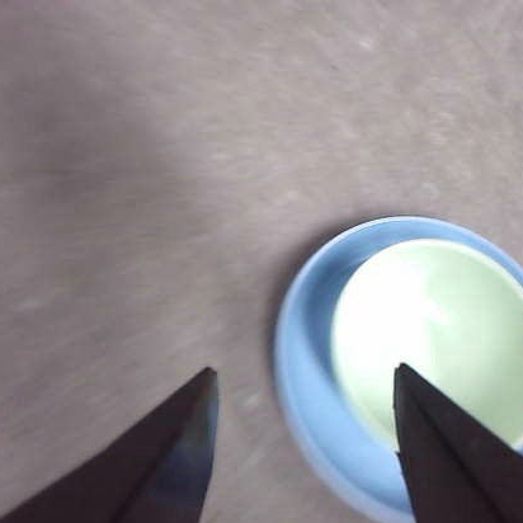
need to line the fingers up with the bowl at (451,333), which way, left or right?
right

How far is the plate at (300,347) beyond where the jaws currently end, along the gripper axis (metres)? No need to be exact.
0.22 m

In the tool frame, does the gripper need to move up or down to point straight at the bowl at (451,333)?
down

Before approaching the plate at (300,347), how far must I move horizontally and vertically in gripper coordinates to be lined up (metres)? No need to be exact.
left 0.01 m, then down 0.12 m

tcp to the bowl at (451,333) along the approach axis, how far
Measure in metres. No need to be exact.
0.25 m

